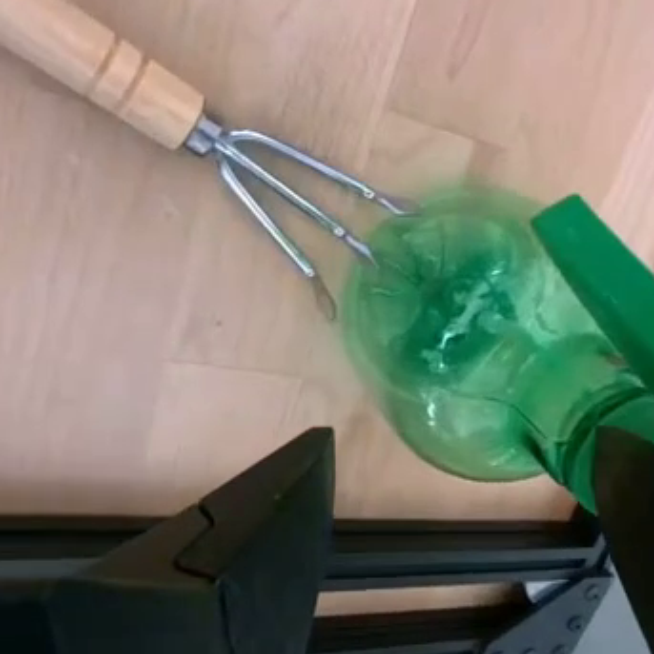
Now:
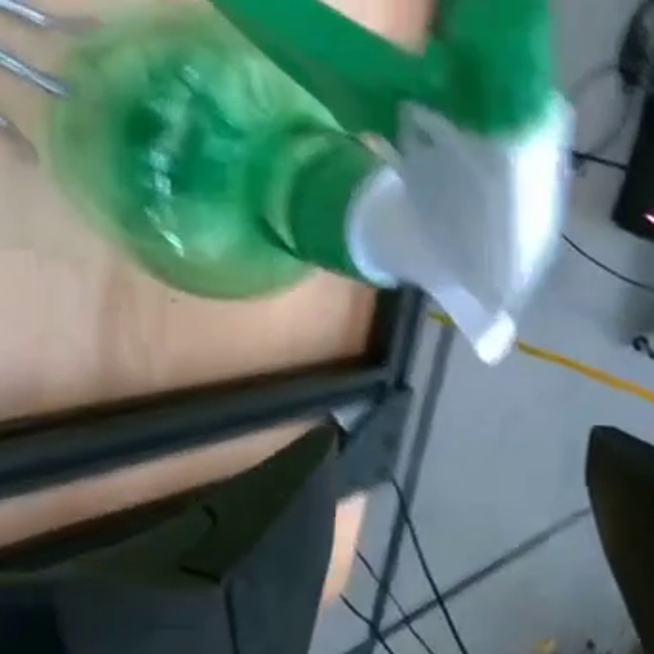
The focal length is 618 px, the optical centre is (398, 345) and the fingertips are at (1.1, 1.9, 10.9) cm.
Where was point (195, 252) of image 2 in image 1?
[444, 424]
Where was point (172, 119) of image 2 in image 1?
[467, 308]
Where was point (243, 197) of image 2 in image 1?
[518, 400]
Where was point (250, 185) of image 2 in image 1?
[523, 391]
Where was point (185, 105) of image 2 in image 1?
[481, 297]
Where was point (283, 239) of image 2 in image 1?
[542, 453]
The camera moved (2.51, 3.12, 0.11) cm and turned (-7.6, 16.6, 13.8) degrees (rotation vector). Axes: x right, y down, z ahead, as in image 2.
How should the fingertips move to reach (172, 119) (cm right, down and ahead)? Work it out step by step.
Match in image 1: (467, 308)
Lens distortion: small
With the camera's turn undone = (467, 308) rotated by (7.6, -16.6, -13.8) degrees = (266, 230)
Disparity in y = 230 - 119 = 111 px
Pixels from centre = 230 - 345 = -115 px
Depth = (focal length × move down - pixels from centre × move ahead) / disparity = (618 × 3.12 - (-115) × 0.11) / 111 = (1928.16 - (-12.65)) / 111 = 1940.81 / 111 = 17.5 cm
Right of the camera = (x - centre x) × depth / focal length = (172 - 398) × 17.5 / 618 = -6.4 cm
Down from the camera = (y - centre y) × depth / focal length = (119 - 345) × 17.5 / 618 = -6.4 cm
From the fingertips = (right, down, depth) - fingertips = (-6.4, -6.4, 17.5) - (1.1, 1.9, 10.9) = (-7.5, -8.3, 6.6) cm
Between the fingers? no
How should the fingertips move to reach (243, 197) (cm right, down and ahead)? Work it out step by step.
Match in image 1: (518, 400)
Lens distortion: small
With the camera's turn undone = (518, 400) rotated by (7.6, -16.6, -13.8) degrees = (338, 310)
Disparity in y = 310 - 197 = 113 px
Pixels from centre = 310 - 345 = -35 px
Depth = (focal length × move down - pixels from centre × move ahead) / disparity = (618 × 3.12 - (-35) × 0.11) / 113 = (1928.16 - (-3.85)) / 113 = 1932.01 / 113 = 17.1 cm
Right of the camera = (x - centre x) × depth / focal length = (243 - 398) × 17.1 / 618 = -4.3 cm
Down from the camera = (y - centre y) × depth / focal length = (197 - 345) × 17.1 / 618 = -4.1 cm
From the fingertips = (right, down, depth) - fingertips = (-4.3, -4.1, 17.1) - (1.1, 1.9, 10.9) = (-5.4, -6.0, 6.2) cm
Between the fingers? no
